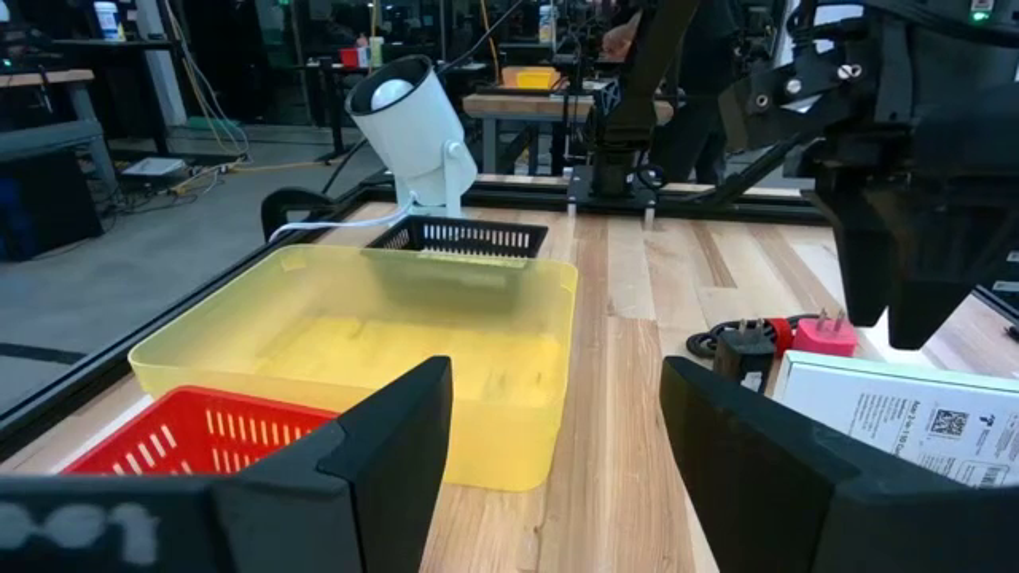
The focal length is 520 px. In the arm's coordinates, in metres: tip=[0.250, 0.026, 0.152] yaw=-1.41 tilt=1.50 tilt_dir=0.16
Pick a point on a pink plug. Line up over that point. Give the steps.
Pink plug: pixel (822, 335)
Going straight down, the gripper lands: below the image
Offset right in the image ≈ 0.217 m
Offset up in the image ≈ 0.240 m
Image right, in the arm's axes = (cos(yaw), sin(yaw)) = (cos(-1.41), sin(-1.41)) = (0.160, -0.987)
Image up, in the arm's axes = (-sin(yaw), cos(yaw)) = (0.987, 0.160)
Move = offset right * image right + offset up * image up = 0.217 * (0.160, -0.987) + 0.240 * (0.987, 0.160) = (0.272, -0.176) m
New position = tip + move = (0.250, 0.026) + (0.272, -0.176) = (0.522, -0.150) m
Distance to move = sqrt(0.272^2 + (-0.176)^2) = 0.324 m
Already lined up (within 0.02 m)? 0.324 >= 0.02, so no
